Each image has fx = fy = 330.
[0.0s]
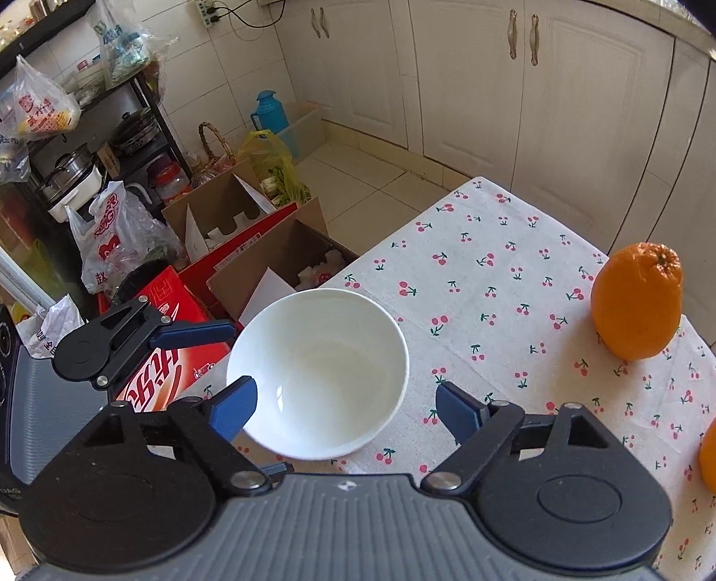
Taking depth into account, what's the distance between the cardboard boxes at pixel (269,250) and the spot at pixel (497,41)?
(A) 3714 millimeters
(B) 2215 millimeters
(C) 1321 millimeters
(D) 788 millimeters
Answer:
D
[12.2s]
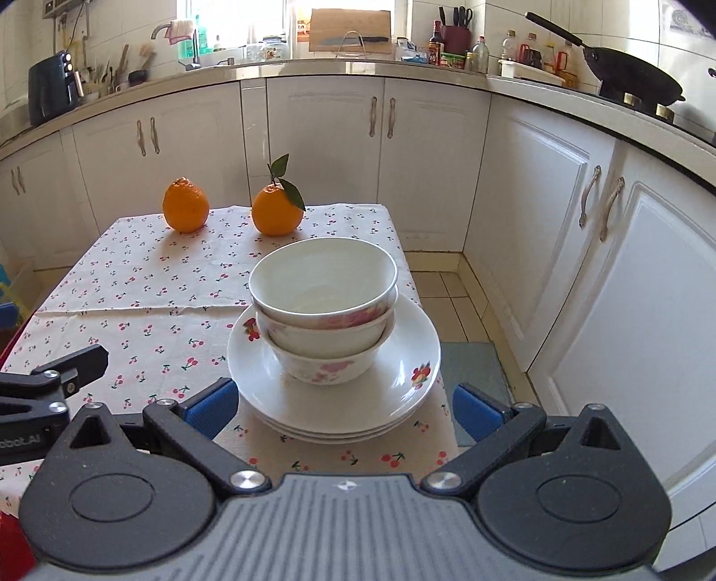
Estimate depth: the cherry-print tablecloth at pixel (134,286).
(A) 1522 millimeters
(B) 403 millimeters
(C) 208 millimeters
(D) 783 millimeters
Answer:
B
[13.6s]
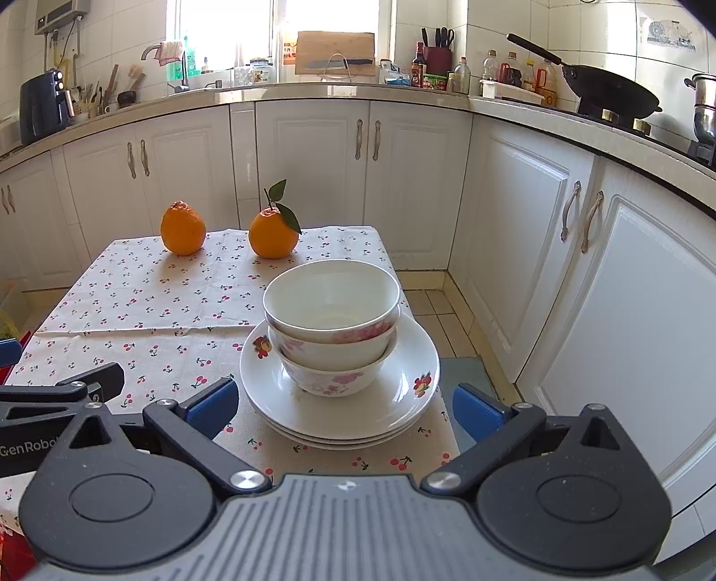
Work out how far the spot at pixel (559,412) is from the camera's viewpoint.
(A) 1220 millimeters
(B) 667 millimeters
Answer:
B
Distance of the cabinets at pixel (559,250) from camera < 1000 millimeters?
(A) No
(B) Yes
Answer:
B
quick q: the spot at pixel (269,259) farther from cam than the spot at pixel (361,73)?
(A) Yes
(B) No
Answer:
B
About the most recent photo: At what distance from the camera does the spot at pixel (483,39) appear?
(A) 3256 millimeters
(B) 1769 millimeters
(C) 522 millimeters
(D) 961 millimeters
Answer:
D
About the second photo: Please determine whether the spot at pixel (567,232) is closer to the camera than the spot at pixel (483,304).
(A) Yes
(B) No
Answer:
A
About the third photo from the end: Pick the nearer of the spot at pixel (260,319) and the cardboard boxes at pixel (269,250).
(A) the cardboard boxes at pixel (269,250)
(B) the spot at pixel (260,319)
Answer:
B
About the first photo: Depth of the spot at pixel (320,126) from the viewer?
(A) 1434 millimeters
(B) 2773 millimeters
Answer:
A
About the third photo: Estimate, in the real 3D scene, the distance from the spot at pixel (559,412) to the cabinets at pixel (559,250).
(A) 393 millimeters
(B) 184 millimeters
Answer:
A
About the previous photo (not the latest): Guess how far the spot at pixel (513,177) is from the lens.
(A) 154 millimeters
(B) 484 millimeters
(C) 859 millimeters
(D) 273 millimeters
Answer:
C
